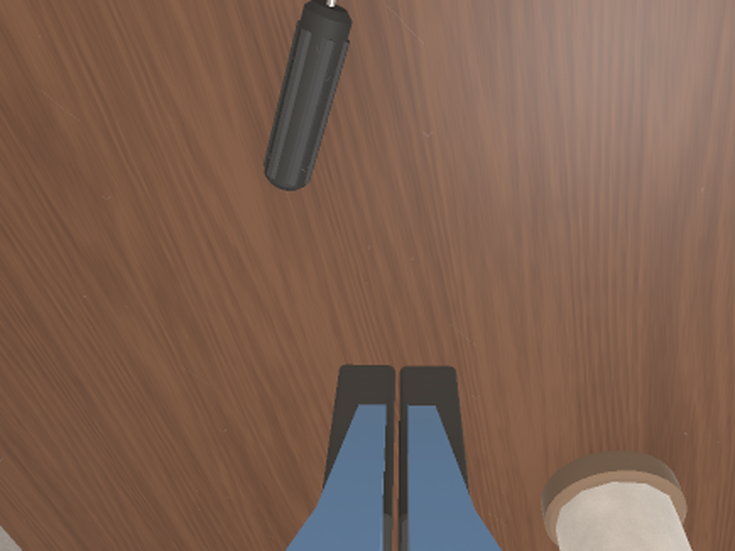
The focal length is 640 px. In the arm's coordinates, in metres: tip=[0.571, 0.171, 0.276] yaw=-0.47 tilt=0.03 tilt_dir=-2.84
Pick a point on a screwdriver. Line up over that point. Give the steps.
Screwdriver: pixel (310, 85)
Going straight down, the gripper lands at: (413, 79)
Error right in the image ≈ -0.042 m
Error up in the image ≈ 0.002 m
Image right, in the arm's axes = (cos(yaw), sin(yaw)) = (cos(-0.47), sin(-0.47)) = (0.892, -0.453)
Image up, in the arm's axes = (-sin(yaw), cos(yaw)) = (0.453, 0.892)
Move = error right * image right + error up * image up = -0.042 * (0.892, -0.453) + 0.002 * (0.453, 0.892) = (-0.037, 0.021) m
Target = tip + move = (0.571, 0.171) + (-0.037, 0.021) = (0.534, 0.192) m
Length of the move = sqrt((-0.037)^2 + 0.021^2) = 0.043 m
Lined up before moving (within 0.02 m)? 0.043 >= 0.02, so no
